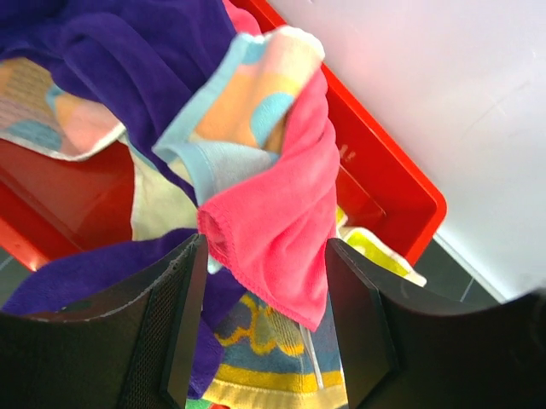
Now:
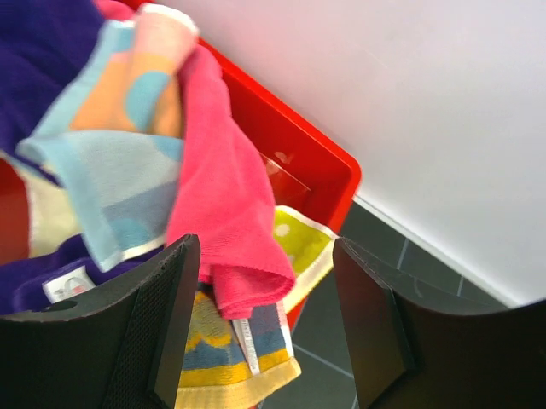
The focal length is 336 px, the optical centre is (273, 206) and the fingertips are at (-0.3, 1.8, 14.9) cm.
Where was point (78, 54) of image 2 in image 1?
[208, 61]
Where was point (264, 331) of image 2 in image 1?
[325, 349]
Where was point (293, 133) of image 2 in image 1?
[384, 159]
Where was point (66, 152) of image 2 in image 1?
[198, 159]
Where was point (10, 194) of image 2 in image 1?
[121, 175]
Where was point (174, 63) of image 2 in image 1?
[301, 87]
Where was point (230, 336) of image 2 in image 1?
[303, 347]
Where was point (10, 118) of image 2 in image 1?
[147, 115]
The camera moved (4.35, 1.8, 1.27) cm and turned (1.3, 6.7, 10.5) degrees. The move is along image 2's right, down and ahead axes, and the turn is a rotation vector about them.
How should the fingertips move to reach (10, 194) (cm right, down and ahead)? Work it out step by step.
In image 1: (121, 175)
Lens distortion: small
Without the rotation = (121, 175) rotated by (-1.3, -6.7, -10.5) degrees = (68, 215)
Shift in x = 68 - 10 = 58 px
Pixels from centre = 68 - 273 = -205 px
Depth = (focal length × move right - pixels from centre × move ahead) / shift = (336 × 4.35 - (-205) × 1.27) / 58 = (1461.6 - (-260.35)) / 58 = 1721.95 / 58 = 29.7 cm
Right of the camera ≈ -23.6 cm
Down from the camera ≈ -1.1 cm
Offset = (right, down, depth) - fingertips = (-23.6, -1.1, 29.7) - (-0.3, 1.8, 14.9) = (-23.3, -2.9, 14.8) cm
Is that point where the fingertips would close? no
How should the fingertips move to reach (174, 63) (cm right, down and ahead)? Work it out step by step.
In image 1: (301, 87)
Lens distortion: small
Without the rotation = (301, 87) rotated by (-1.3, -6.7, -10.5) degrees = (240, 96)
Shift in x = 240 - 174 = 66 px
Pixels from centre = 240 - 273 = -33 px
Depth = (focal length × move right - pixels from centre × move ahead) / shift = (336 × 4.35 - (-33) × 1.27) / 66 = (1461.6 - (-41.91)) / 66 = 1503.51 / 66 = 22.8 cm
Right of the camera ≈ -6.8 cm
Down from the camera ≈ -9.8 cm
Offset = (right, down, depth) - fingertips = (-6.8, -9.8, 22.8) - (-0.3, 1.8, 14.9) = (-6.5, -11.6, 7.9) cm
Is that point where the fingertips would close? no
